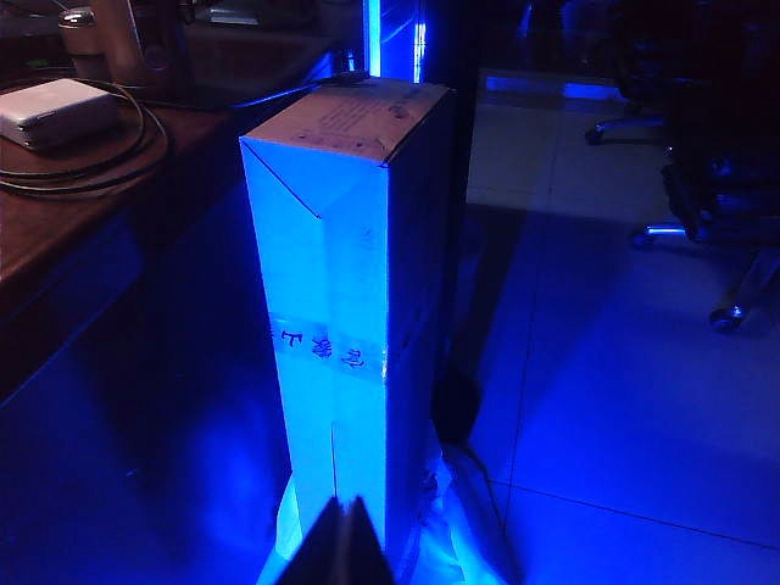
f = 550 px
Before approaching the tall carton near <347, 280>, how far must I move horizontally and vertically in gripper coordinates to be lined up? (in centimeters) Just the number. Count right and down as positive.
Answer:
-3.6, 14.0
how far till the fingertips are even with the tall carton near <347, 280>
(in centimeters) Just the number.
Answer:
31.3
